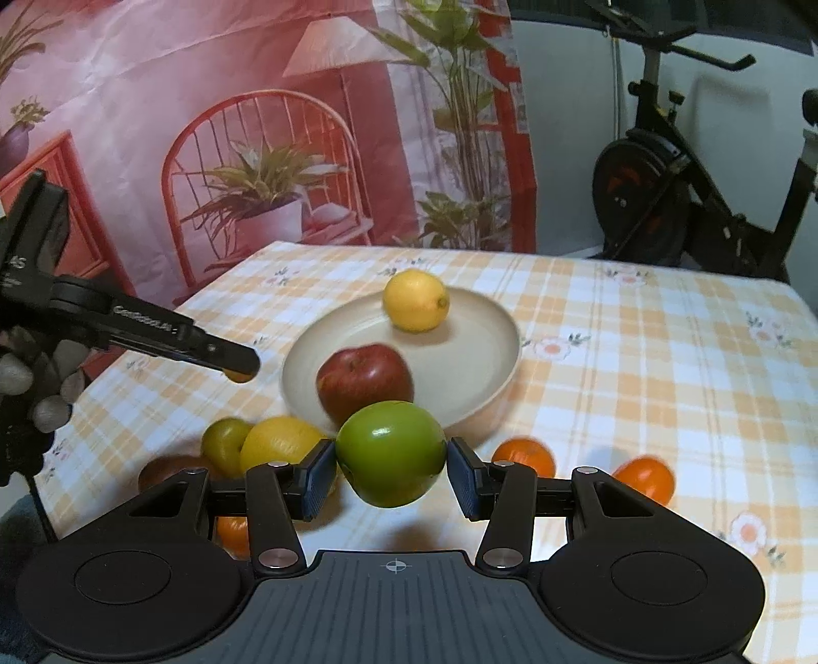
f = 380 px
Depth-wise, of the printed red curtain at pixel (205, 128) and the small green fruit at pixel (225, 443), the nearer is the small green fruit.
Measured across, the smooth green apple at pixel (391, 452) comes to 4 cm.
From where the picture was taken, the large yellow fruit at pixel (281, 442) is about 21 cm away.
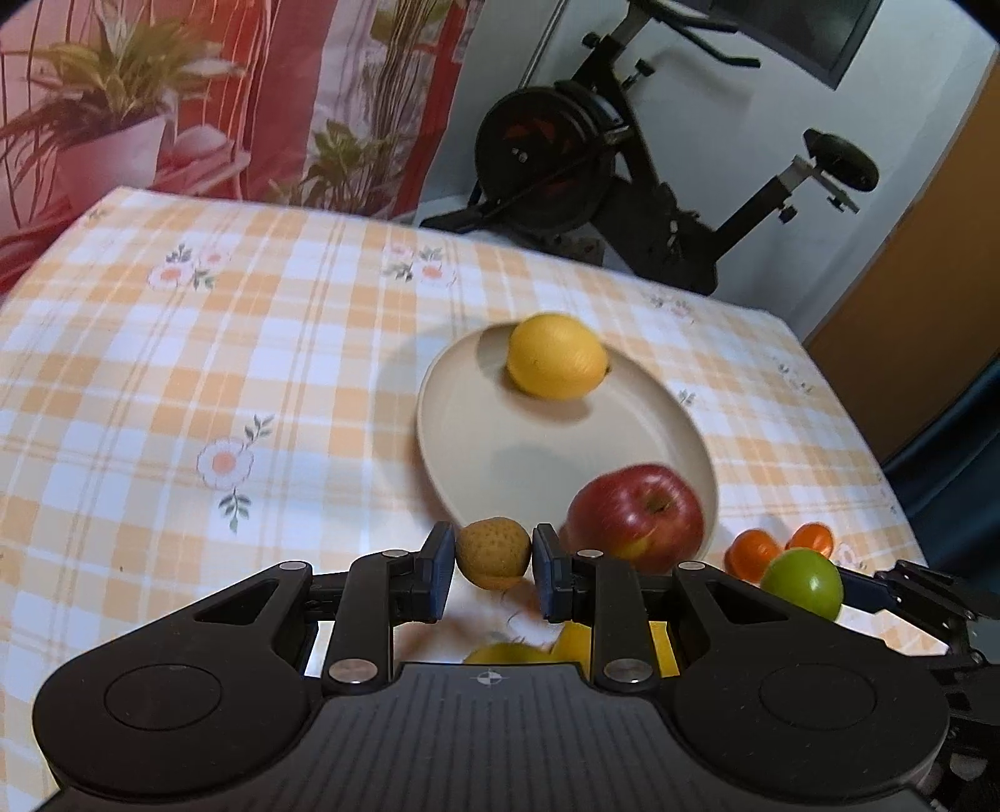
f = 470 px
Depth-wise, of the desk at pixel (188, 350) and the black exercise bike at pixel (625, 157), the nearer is the desk.
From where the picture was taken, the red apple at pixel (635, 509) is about 20 cm away.
